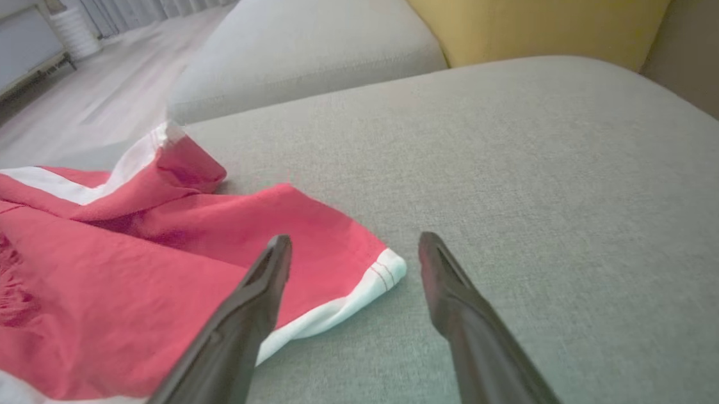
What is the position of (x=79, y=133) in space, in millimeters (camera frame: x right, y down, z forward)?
(-1339, -329, 1448)

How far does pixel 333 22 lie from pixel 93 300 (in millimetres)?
676

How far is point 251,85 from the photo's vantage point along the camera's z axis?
58.0 centimetres

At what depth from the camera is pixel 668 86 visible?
0.517 m

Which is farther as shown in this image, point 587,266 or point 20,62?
point 20,62

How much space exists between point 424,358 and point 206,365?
12.6 centimetres

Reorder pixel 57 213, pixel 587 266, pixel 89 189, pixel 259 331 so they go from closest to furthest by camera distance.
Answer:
pixel 259 331, pixel 587 266, pixel 57 213, pixel 89 189

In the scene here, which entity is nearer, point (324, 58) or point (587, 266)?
point (587, 266)

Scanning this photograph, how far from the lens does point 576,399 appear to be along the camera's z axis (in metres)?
0.139

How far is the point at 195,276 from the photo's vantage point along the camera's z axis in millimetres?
175

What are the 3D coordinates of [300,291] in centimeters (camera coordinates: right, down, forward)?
(-3.5, 5.3, 18.4)

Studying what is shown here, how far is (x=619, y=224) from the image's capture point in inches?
7.83

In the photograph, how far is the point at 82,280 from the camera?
163 millimetres

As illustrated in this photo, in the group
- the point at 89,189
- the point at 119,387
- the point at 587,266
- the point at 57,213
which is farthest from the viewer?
the point at 89,189

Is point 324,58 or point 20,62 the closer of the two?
point 324,58

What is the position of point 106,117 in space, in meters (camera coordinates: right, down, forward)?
(-1.264, -0.423, 1.529)

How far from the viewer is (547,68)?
383 millimetres

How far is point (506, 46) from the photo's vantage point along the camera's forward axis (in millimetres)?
506

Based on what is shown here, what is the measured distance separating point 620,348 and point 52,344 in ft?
1.015

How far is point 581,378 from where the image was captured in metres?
0.144

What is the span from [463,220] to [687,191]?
0.154m

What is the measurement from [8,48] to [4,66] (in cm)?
14.4

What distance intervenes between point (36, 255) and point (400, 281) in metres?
0.223
